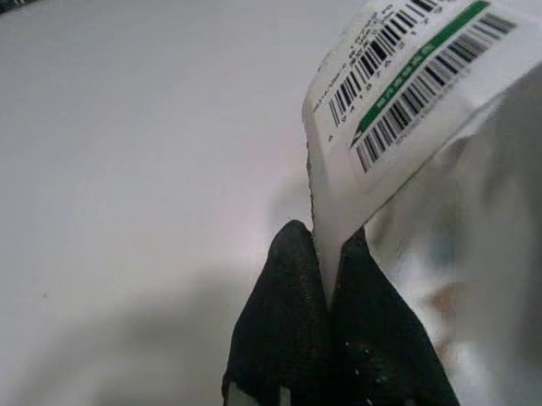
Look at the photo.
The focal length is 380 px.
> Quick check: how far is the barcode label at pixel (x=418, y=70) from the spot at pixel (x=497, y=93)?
Best guess: 17 mm.
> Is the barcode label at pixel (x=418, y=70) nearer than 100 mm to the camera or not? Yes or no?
Yes.
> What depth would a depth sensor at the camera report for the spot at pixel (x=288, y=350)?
I'd say 61 mm.
